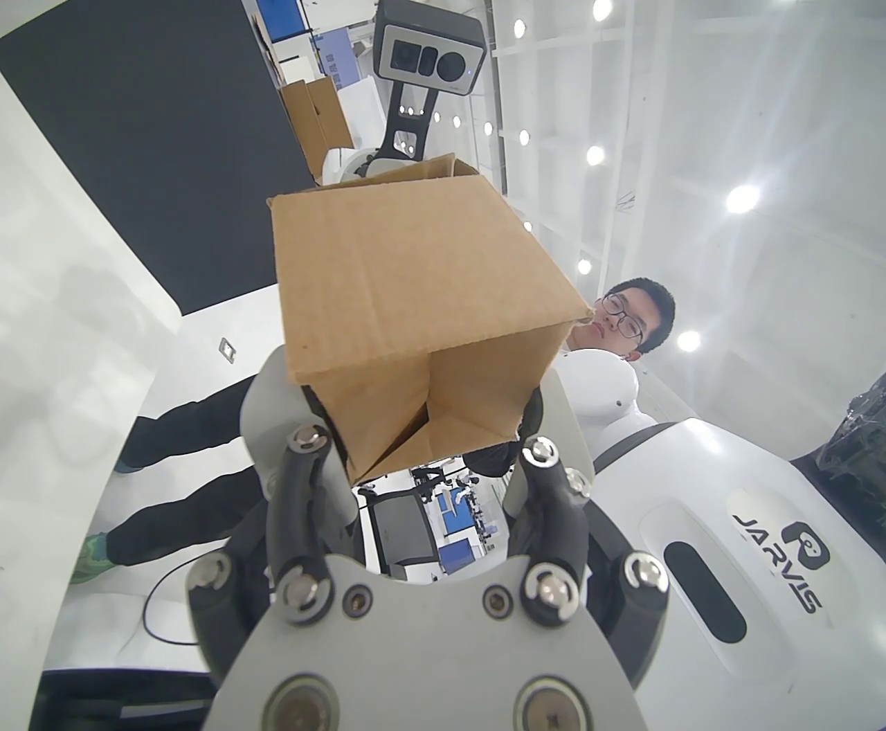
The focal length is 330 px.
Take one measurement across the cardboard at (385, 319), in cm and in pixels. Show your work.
True span ≈ 7.5 cm
Endpoints: (286, 347), (561, 272)
Apparent span = √((561 − 286)² + (347 − 272)²) = 285 px
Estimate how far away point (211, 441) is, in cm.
93.3
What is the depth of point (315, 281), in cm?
8.6
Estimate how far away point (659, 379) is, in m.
4.609
